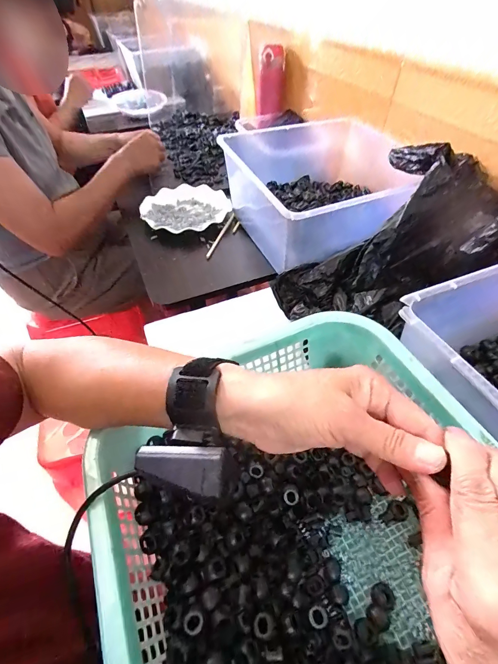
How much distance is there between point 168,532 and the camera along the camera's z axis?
0.26 metres

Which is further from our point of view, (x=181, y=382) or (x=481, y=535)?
(x=181, y=382)

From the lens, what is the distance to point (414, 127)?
56.5 cm

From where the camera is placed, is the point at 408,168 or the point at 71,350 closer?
the point at 71,350

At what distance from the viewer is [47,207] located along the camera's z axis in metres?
0.62

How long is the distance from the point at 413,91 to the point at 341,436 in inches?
24.44

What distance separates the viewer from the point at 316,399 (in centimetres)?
18.8

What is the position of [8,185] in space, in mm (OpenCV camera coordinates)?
(-436, -264, 575)

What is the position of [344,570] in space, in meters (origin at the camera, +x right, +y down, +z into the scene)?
(0.081, 0.204, 0.266)

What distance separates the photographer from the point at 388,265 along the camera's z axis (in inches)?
18.36

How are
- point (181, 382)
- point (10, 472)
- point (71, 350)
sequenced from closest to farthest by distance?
1. point (181, 382)
2. point (71, 350)
3. point (10, 472)

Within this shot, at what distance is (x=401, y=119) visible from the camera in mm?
580

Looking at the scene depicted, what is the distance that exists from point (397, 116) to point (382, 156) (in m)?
0.06

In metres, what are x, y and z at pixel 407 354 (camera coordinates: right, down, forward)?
(0.146, 0.022, 0.292)

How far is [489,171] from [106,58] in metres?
1.39

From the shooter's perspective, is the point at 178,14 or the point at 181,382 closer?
the point at 181,382

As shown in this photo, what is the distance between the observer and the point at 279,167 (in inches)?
28.21

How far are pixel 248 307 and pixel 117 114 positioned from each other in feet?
3.05

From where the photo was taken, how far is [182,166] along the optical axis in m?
0.80

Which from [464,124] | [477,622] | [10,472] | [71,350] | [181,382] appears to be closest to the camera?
[477,622]

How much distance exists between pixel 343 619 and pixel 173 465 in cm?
18.2

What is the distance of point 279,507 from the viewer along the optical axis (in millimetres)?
280

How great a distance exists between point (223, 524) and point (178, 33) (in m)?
1.21
